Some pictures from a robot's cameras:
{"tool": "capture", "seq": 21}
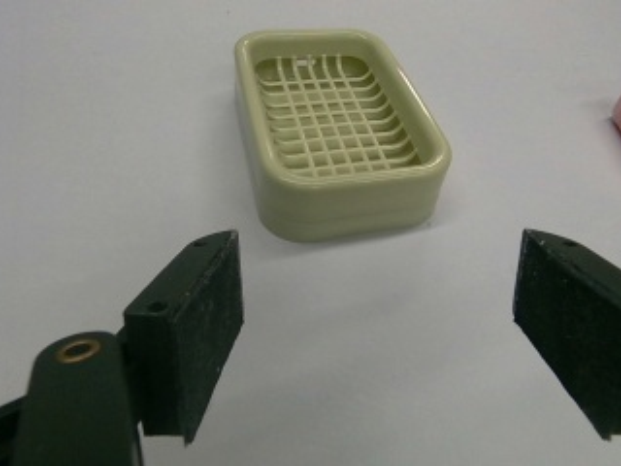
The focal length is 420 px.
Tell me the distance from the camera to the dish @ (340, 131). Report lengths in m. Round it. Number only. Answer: 0.21
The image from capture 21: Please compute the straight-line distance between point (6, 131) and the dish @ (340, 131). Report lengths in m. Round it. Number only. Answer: 0.17
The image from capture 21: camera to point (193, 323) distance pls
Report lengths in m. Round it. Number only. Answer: 0.07
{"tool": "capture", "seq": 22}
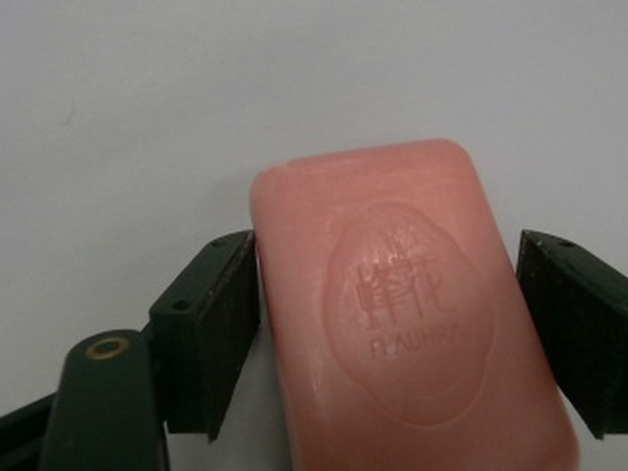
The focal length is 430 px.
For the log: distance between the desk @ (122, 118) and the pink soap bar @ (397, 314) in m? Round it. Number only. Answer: 0.10
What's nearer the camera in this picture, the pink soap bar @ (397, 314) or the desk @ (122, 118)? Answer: pink soap bar
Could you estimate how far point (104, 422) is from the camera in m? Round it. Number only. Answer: 0.05
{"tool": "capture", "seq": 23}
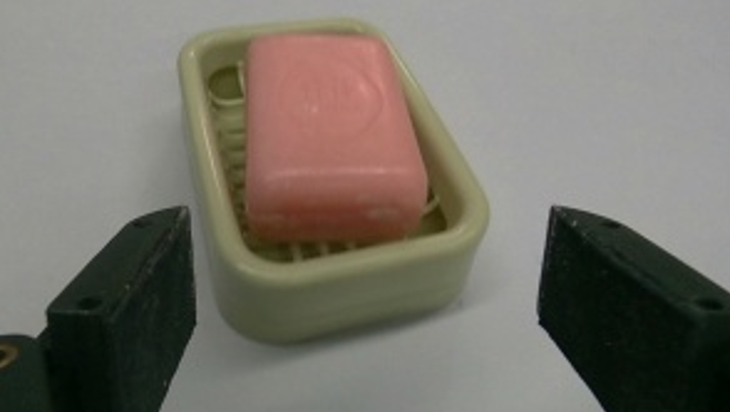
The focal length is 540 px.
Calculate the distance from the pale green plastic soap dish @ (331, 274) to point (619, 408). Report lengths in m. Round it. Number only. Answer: 0.08
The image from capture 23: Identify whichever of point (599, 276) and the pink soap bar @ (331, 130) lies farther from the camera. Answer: pink soap bar @ (331, 130)
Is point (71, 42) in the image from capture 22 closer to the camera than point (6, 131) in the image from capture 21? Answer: yes
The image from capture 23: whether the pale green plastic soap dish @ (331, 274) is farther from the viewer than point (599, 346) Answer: yes
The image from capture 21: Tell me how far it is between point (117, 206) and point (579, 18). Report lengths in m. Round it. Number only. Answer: 0.40
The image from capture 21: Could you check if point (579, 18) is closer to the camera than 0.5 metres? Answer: yes
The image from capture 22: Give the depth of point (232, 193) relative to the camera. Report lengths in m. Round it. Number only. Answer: 0.12
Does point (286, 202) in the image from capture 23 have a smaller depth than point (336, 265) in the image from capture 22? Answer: no
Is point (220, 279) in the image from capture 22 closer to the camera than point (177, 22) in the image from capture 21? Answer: yes
